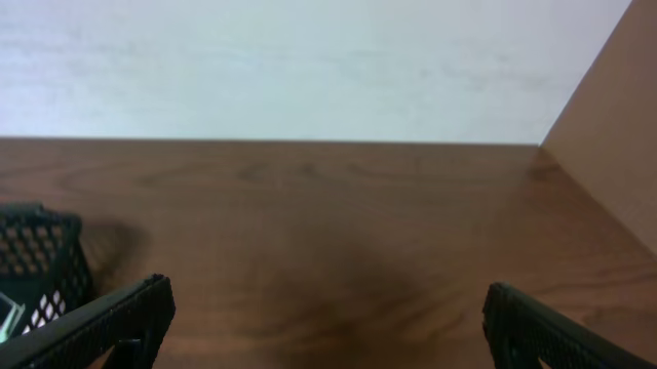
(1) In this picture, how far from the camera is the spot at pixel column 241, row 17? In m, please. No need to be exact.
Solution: 0.45 m
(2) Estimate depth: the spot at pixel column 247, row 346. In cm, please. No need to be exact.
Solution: 31 cm
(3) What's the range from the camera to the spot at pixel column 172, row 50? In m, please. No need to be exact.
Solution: 0.46 m
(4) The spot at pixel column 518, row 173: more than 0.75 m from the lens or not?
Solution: no
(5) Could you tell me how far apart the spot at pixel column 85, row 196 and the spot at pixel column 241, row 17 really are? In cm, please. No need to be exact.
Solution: 31 cm
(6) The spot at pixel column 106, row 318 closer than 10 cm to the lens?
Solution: yes
